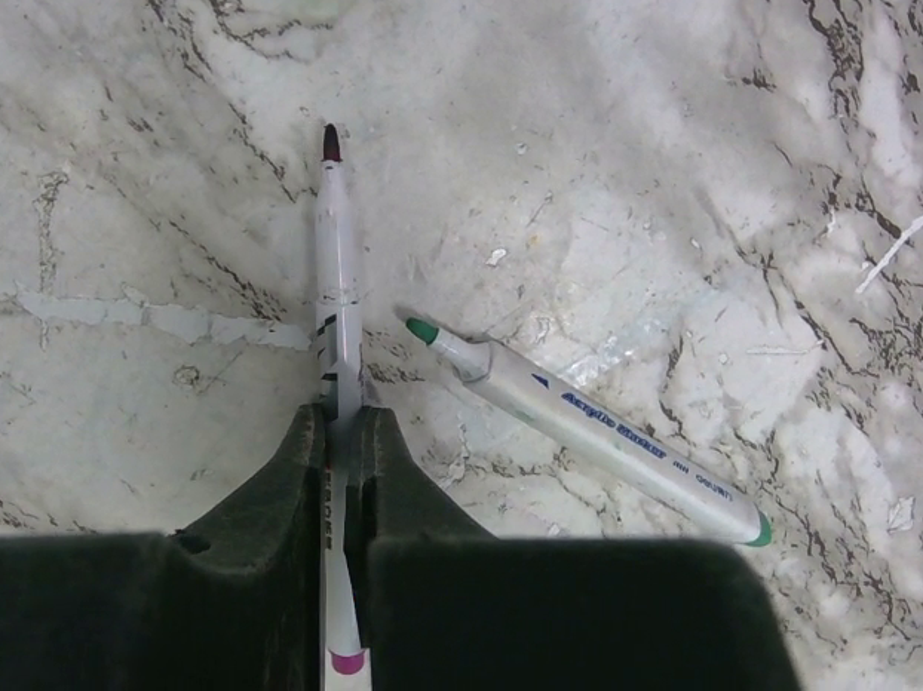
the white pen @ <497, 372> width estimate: 1.2 centimeters
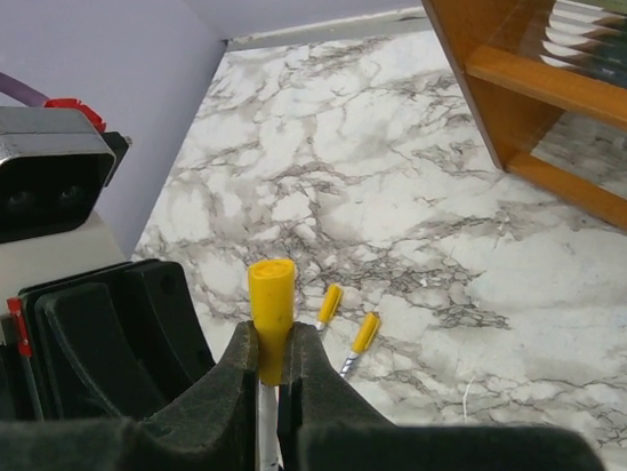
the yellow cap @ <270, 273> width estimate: 1.1 centimeters
